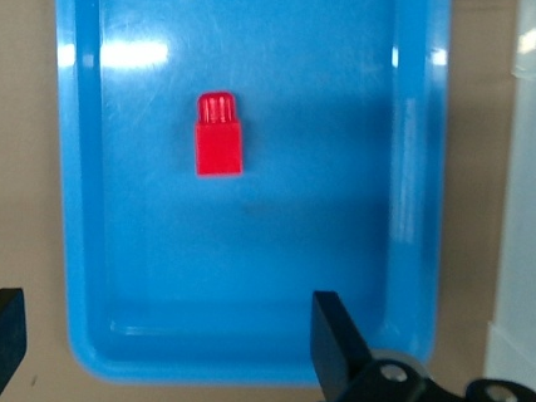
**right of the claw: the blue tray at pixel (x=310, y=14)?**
Yes

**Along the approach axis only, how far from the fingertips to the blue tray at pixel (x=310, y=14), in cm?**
Looks like 19.9 cm.

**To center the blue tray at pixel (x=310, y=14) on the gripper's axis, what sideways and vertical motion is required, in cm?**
Go 9.1 cm to the right and 13.3 cm up.

